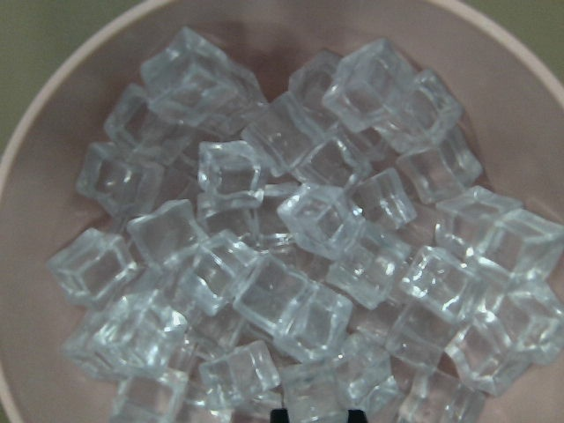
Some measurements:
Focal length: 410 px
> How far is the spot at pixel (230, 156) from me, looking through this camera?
about 16.2 cm
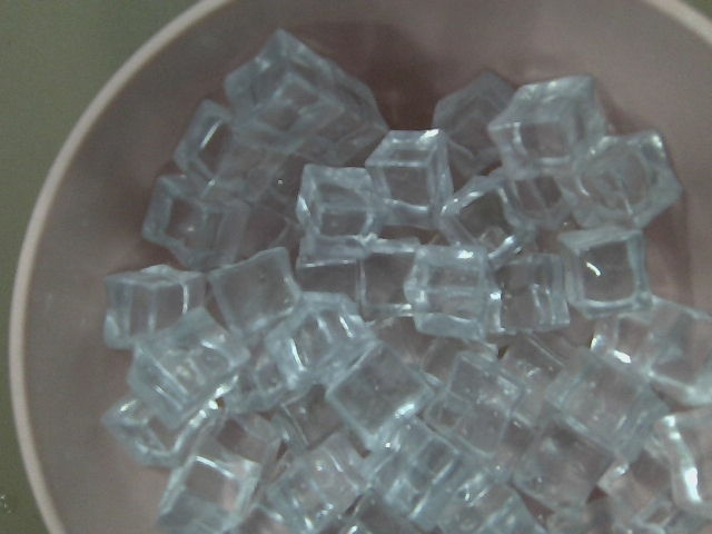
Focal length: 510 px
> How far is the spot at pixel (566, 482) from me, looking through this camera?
about 15.1 cm
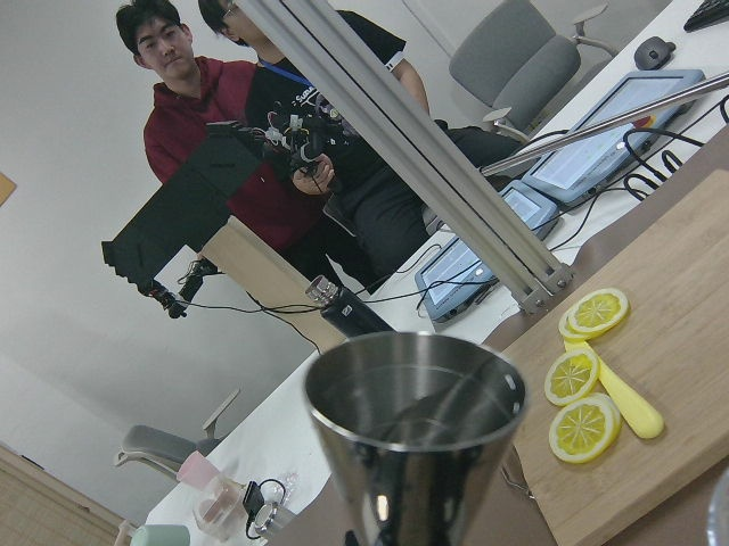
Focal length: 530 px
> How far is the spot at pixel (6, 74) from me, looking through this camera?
about 219.0 cm
